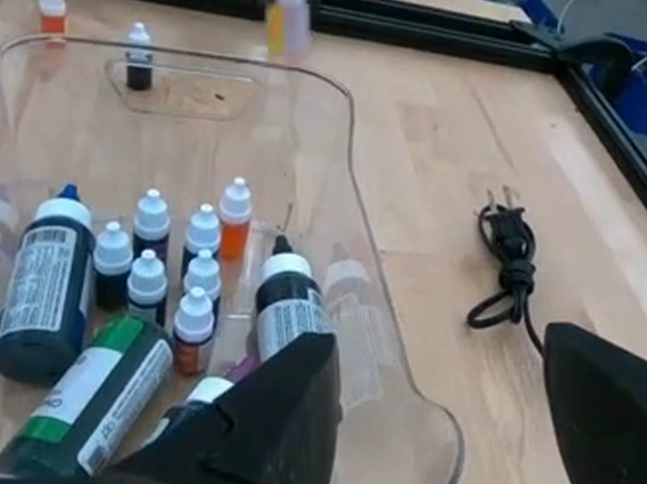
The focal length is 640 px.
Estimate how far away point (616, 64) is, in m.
0.699
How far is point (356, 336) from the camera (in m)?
0.351
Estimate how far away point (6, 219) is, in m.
0.346
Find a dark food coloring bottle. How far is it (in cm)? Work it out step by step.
Location: (36, 346)
Endpoints: (13, 276), (90, 294)
Size in the image = √((90 - 13)² + (294 - 276)²) = 79 px
True size ≈ 3.4 cm
Distance = focal length × true size / size in the image = 640 × 3.4 / 79 = 27.5 cm
